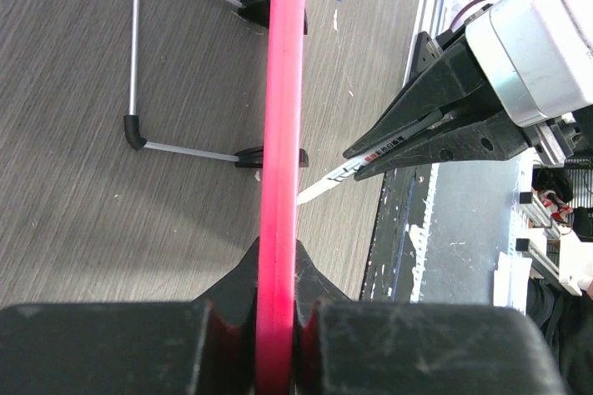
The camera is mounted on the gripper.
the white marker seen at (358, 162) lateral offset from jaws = right 58 millimeters
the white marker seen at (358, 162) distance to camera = 259 millimeters
